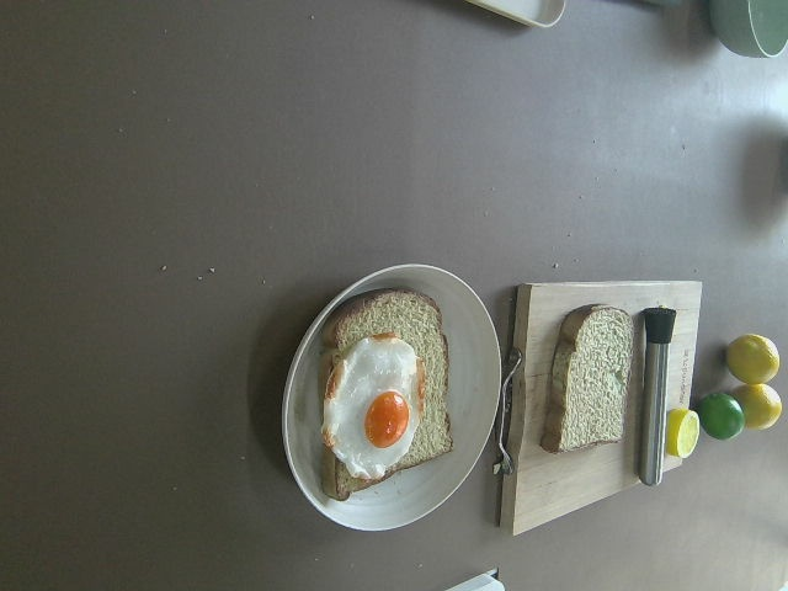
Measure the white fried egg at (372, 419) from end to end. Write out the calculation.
True span ~ 10.1 cm
Edge pixels: (370, 478), (377, 336)
Span in the image = sqrt((377 - 370)**2 + (478 - 336)**2) = 142 px
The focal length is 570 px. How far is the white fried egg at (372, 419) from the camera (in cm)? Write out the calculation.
Distance = focal length * true span / span in the image = 570 * 10.1 / 142 = 40.5 cm
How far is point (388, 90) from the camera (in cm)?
41.2
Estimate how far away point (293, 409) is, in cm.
38.0
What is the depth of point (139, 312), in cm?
32.5
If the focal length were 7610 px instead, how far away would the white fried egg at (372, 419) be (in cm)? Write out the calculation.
Distance = focal length * true span / span in the image = 7610 * 10.1 / 142 = 541.3 cm
